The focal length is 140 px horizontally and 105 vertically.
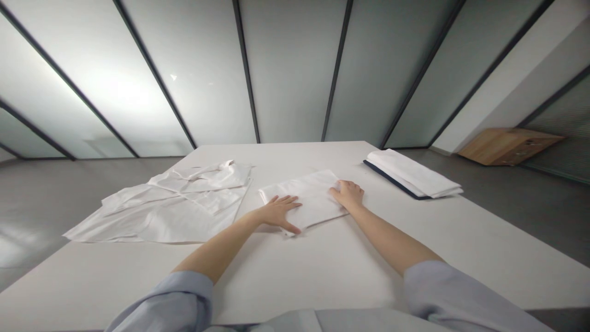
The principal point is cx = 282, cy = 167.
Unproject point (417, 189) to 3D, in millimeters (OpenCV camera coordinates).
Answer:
(492, 108, 522)

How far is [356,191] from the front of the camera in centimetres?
48.2

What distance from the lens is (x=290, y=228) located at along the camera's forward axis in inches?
14.63

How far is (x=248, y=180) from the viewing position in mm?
616

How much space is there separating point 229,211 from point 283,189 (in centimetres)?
20.4

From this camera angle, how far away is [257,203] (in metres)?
0.490

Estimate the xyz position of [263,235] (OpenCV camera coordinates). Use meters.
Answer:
(-0.052, 0.245, 0.389)

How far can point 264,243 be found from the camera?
36.5 cm

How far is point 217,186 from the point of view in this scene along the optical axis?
1.858ft

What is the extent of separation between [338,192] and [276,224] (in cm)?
24.5

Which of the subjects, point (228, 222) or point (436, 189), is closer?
point (228, 222)

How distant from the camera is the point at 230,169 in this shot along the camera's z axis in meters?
0.626

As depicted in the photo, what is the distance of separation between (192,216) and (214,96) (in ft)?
6.652

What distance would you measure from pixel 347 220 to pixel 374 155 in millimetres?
425

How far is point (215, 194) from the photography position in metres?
0.535

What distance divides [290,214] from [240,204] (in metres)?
0.179

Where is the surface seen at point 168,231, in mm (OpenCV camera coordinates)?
(-314, 238, 397)

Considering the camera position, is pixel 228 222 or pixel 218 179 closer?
pixel 228 222

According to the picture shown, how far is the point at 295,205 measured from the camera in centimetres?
46.1

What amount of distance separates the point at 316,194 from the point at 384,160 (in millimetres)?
381
